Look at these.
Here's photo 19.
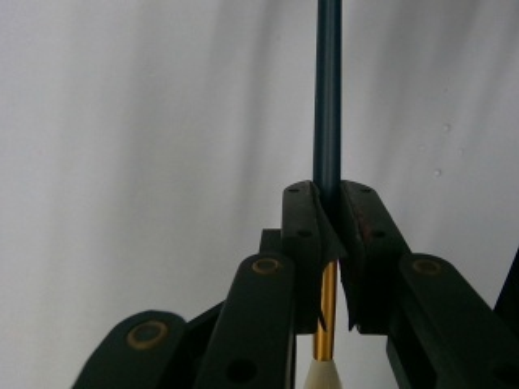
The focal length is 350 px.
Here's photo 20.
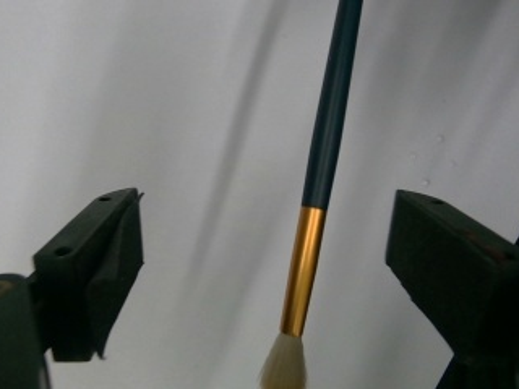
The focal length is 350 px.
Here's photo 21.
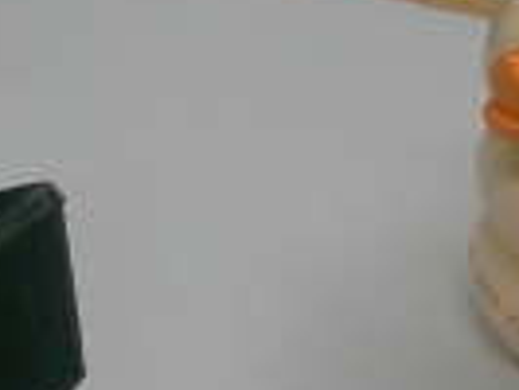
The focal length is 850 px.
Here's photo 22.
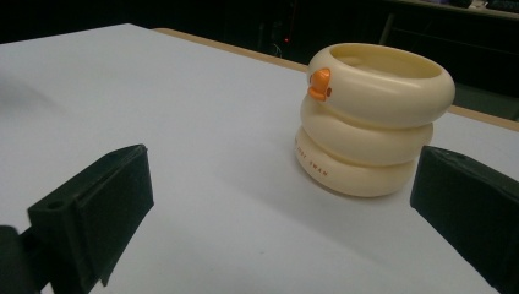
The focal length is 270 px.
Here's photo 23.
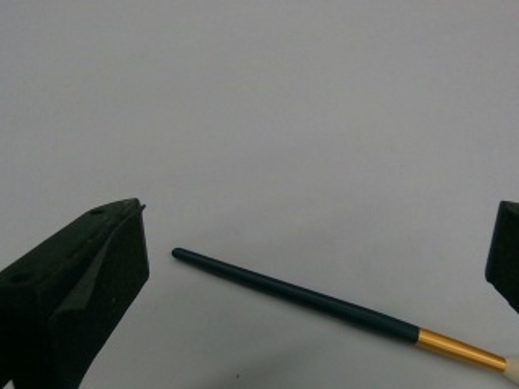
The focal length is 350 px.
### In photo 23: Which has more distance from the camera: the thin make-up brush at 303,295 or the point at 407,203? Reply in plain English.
The point at 407,203 is the farther one.

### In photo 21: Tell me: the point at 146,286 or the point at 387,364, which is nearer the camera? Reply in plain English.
Looks like the point at 387,364.

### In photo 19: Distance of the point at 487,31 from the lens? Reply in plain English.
Roughly 15.4 cm.

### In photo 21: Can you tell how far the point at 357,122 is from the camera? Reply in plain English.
It's roughly 36.4 cm from the lens.

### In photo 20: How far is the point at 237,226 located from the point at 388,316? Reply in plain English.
That's roughly 10.0 cm.

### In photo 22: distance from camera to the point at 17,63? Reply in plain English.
I'd say 37.5 cm.

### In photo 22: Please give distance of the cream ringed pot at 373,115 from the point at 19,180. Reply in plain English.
Roughly 26.4 cm.

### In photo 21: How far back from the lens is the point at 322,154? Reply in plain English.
It's roughly 34.4 cm from the lens.

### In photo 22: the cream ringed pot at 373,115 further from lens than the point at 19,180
Nope

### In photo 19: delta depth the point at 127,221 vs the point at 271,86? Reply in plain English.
2.6 cm.

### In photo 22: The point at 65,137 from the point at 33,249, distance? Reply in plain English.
~24.3 cm

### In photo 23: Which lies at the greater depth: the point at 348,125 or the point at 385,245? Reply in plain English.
The point at 348,125, it's more distant.

